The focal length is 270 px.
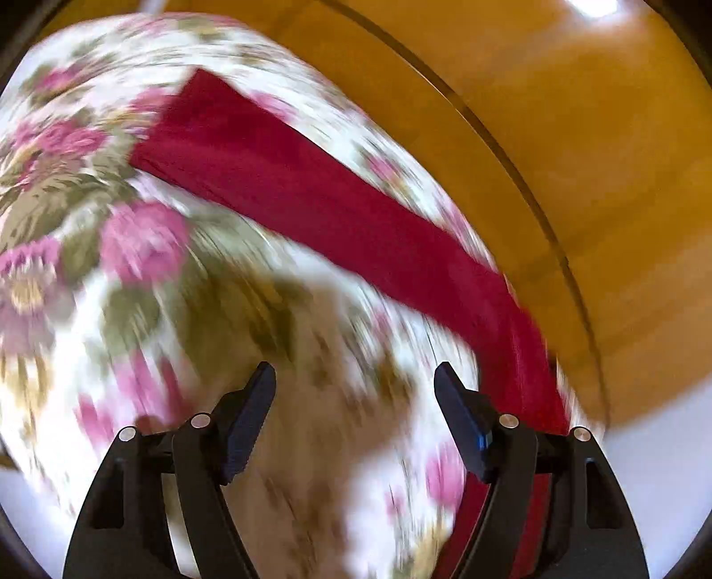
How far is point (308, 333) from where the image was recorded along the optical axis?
136 millimetres

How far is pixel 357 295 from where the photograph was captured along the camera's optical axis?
0.581ft

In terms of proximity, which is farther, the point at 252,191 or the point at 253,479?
the point at 252,191

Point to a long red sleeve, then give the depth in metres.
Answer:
[333, 205], 0.195 metres

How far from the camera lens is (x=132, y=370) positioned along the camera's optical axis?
71 mm

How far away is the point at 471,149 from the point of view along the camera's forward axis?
0.44 m

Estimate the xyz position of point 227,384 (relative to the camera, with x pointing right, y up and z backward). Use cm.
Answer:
(-5.1, -3.4, -9.7)

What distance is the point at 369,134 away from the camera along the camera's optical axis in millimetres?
317

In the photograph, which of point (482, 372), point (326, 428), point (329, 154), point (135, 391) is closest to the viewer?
point (135, 391)

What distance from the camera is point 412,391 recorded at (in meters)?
0.17

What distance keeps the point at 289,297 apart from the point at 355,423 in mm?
74

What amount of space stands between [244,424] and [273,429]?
1.14 inches

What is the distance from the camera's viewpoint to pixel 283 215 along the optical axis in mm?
159

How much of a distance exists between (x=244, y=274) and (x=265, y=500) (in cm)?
10.2

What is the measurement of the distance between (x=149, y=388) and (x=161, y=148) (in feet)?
0.43

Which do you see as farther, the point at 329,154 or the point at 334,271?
the point at 329,154

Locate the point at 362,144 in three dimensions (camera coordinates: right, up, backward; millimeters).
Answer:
(7, 178, -286)

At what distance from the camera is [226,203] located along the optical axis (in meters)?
0.13
